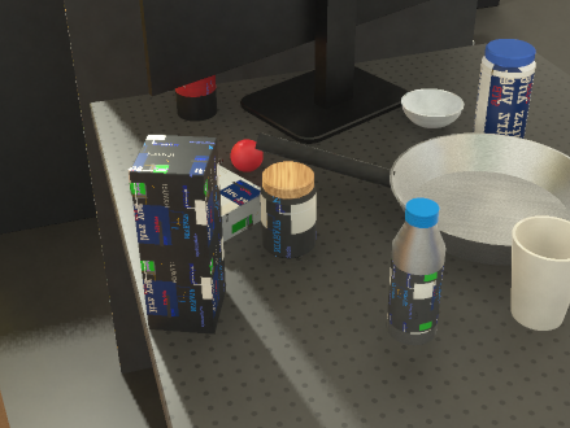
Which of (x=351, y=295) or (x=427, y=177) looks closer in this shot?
(x=351, y=295)

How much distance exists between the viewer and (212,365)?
800mm

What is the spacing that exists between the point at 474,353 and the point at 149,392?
3.536 ft

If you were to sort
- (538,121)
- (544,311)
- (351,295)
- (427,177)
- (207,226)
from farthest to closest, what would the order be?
(538,121) → (427,177) → (351,295) → (544,311) → (207,226)

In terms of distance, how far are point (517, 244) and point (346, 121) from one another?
43.2 cm

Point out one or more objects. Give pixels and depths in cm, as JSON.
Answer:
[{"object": "jar", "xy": [505, 88], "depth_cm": 104.7}, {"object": "bottle", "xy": [416, 275], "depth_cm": 77.2}]

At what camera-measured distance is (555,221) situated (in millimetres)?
830

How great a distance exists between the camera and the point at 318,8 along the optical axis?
1.13 m

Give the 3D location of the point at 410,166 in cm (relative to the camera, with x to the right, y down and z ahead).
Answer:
(15.7, -6.0, 103.6)

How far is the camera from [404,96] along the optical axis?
3.896 feet

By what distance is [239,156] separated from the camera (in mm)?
1057

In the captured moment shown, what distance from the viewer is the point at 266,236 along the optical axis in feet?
3.03

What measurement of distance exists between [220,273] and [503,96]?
45.4 centimetres

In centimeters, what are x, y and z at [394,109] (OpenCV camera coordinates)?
(16.1, -15.5, 121.8)

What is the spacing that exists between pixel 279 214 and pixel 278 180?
37 millimetres

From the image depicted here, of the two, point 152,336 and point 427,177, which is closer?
point 152,336

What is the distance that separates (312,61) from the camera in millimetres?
1515

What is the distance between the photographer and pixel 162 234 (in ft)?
2.52
